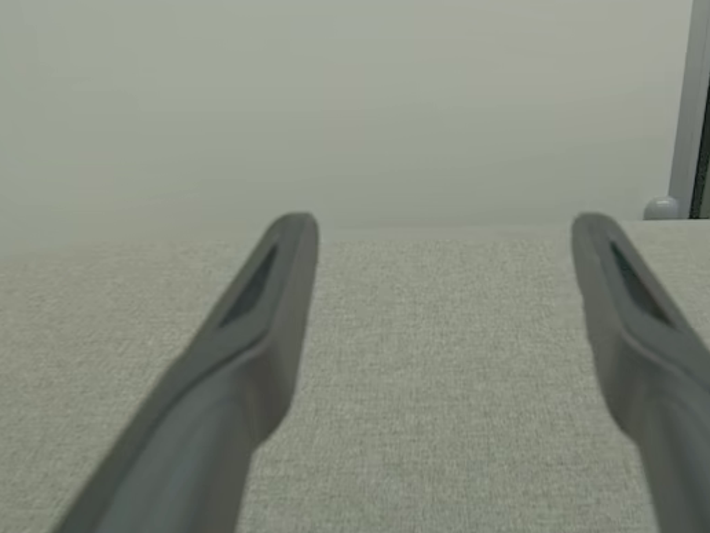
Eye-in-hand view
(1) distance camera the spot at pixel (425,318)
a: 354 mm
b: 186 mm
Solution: a: 354 mm
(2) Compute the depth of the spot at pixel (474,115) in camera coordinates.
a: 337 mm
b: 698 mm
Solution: b: 698 mm
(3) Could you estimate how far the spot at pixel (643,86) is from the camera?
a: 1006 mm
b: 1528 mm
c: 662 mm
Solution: c: 662 mm
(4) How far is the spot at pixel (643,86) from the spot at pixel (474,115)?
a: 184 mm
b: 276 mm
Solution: a: 184 mm
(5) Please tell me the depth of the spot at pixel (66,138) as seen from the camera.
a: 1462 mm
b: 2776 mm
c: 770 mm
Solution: c: 770 mm
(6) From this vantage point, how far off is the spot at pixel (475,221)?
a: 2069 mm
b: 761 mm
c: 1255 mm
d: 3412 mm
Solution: b: 761 mm
